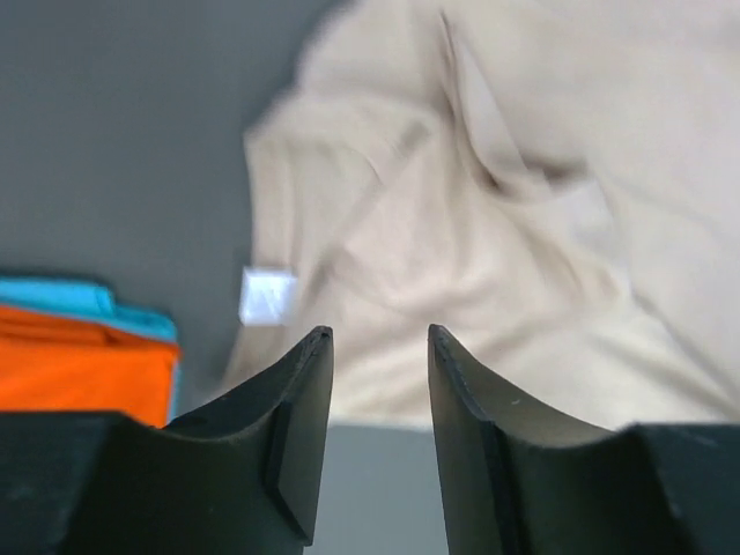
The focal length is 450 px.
- distance from camera to the beige t-shirt at (532, 266): 28.0 centimetres.
- lens-to-point (510, 84) distance: 25.0 centimetres.
- point (88, 308) depth (from camera): 24.5 centimetres.
- depth gap point (289, 250) vs point (297, 436): 17.6 centimetres.
- less depth (point (628, 242) vs point (80, 234)): Point (80, 234).
- point (589, 89) range from camera: 25.8 centimetres.
